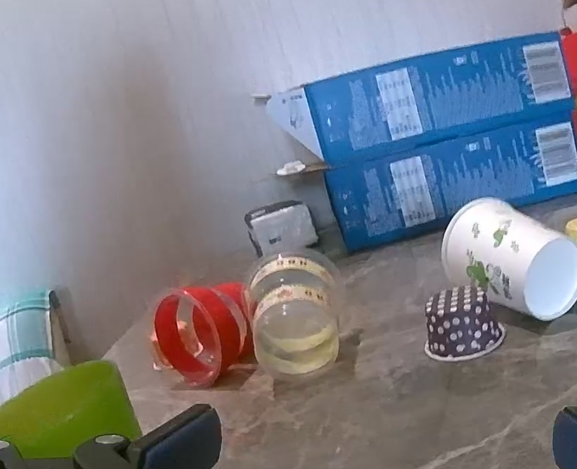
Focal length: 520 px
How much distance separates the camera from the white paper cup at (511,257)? 28.0 cm.
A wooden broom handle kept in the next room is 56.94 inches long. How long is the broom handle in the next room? The broom handle is 56.94 inches long.
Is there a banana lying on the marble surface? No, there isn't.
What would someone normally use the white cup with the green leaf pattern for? It is normally used for holding a drink.
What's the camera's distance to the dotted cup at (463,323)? 27.5 cm.
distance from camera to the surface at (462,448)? 20.0 cm.
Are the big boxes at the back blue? Yes, the big boxes at the back are blue.
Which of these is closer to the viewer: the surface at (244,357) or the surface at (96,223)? The surface at (244,357).
